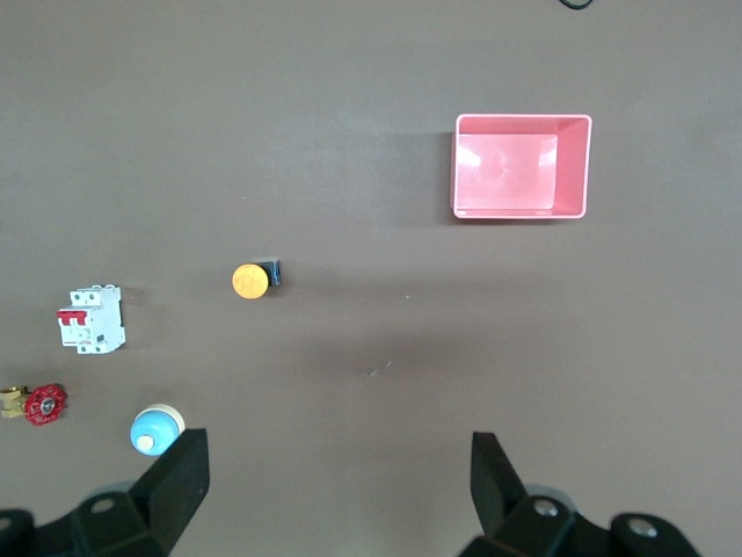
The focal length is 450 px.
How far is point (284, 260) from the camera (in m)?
0.566
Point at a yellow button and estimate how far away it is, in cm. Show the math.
Location: (251, 277)
Edges: (232, 281), (268, 281)
Span in pixels = 268 − 232 = 36 px
True span ≈ 4.0 cm
Distance = focal length × true span ÷ span in pixels = 450 × 4.0 ÷ 36 = 50.0 cm
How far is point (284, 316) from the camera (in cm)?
57.7
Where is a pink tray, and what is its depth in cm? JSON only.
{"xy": [518, 165], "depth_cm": 54.6}
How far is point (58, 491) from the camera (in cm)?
61.8
